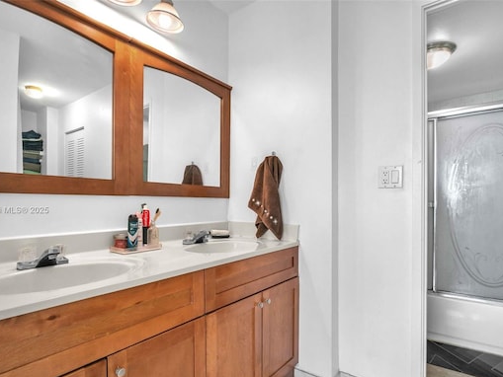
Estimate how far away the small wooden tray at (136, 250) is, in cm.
141.7
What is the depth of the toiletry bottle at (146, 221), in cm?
150.7
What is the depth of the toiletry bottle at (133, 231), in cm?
141.6
